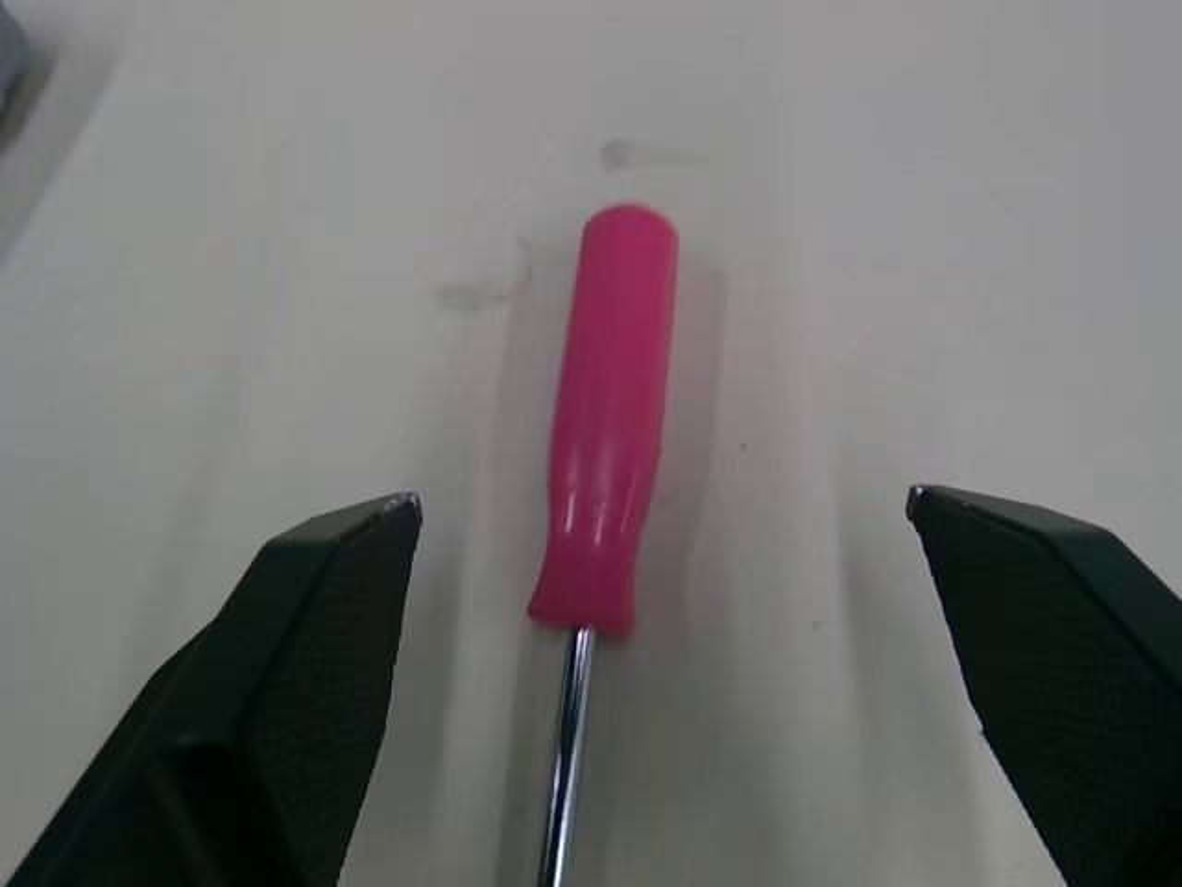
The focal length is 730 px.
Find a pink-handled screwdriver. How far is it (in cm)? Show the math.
Location: (601, 424)
Edges: (548, 540), (636, 552)
Apparent size = √((636 - 548)² + (552 - 540)²) = 89 px
Actual size ≈ 1.5 cm
Depth = focal length × actual size / apparent size = 730 × 1.5 / 89 = 12.3 cm
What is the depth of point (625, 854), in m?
0.112
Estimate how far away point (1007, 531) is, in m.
0.078
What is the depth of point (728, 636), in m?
0.125
